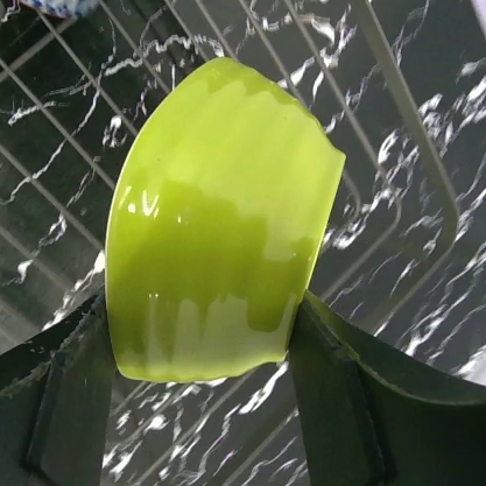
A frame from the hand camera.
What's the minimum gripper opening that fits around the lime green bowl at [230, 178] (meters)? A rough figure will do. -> Looks like 0.05 meters.
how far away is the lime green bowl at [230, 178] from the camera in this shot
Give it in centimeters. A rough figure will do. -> It's about 11 centimeters away.
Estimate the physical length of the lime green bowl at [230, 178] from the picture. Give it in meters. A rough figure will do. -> Estimated 0.09 meters.
